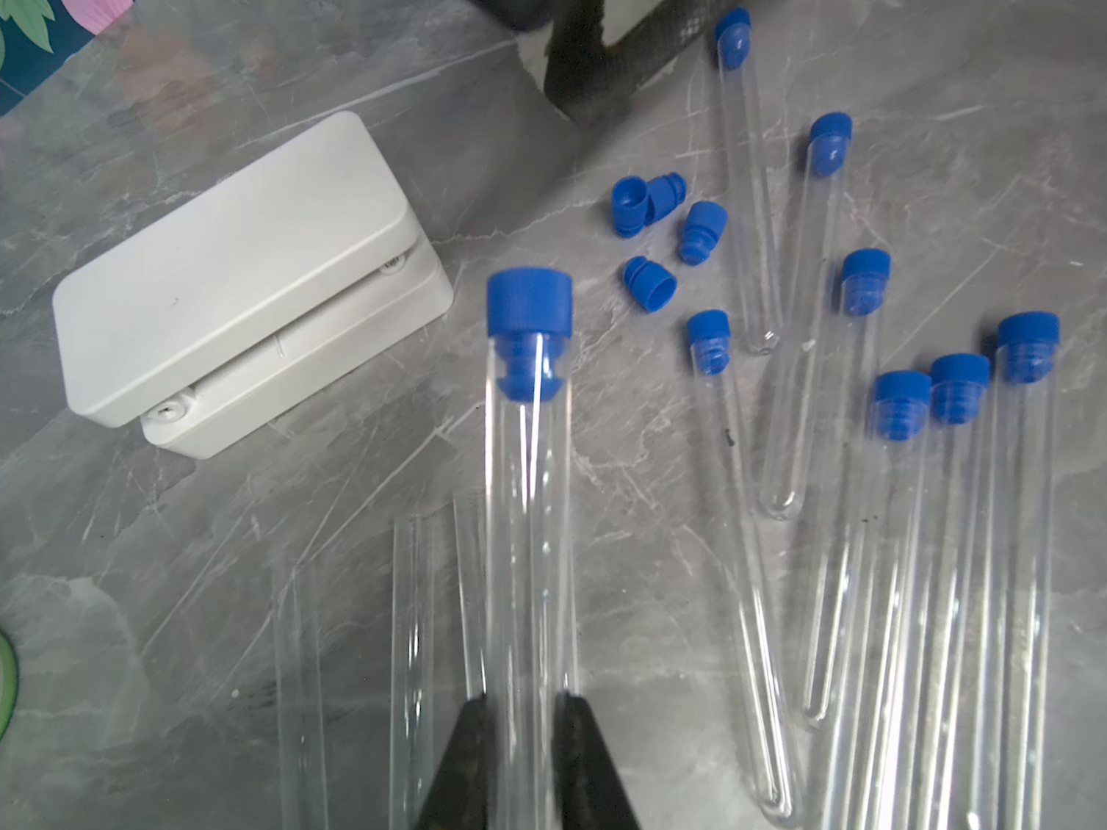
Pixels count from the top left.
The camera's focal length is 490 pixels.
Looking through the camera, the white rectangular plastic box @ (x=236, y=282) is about 0.179 meters away.
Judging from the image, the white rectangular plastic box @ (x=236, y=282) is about 0.139 meters long.
